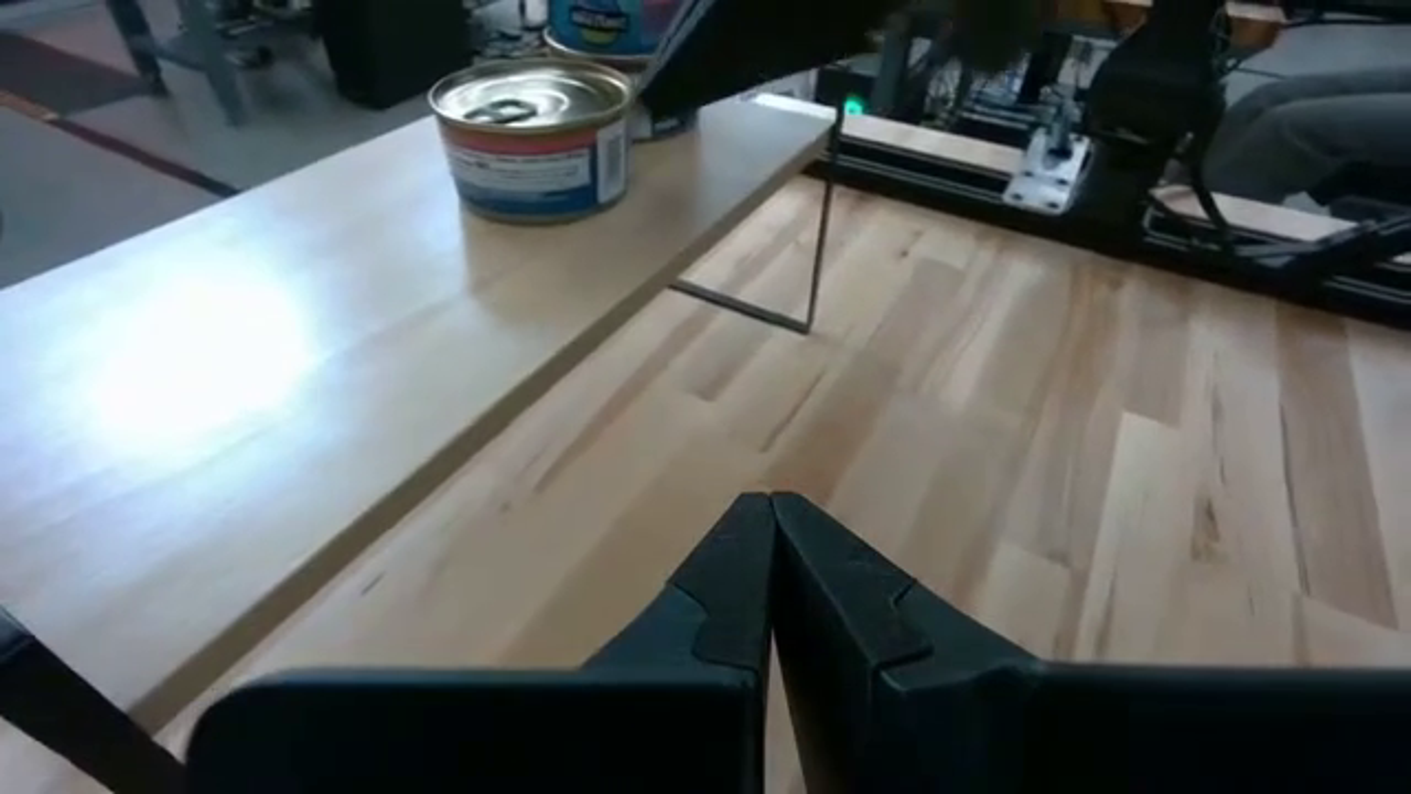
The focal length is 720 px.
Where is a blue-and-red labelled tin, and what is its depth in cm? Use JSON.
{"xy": [596, 34], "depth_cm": 33.0}
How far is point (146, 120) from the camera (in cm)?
281.3
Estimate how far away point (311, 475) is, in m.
0.197
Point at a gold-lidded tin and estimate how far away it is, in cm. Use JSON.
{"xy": [532, 113], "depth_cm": 28.9}
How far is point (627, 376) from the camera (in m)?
0.466
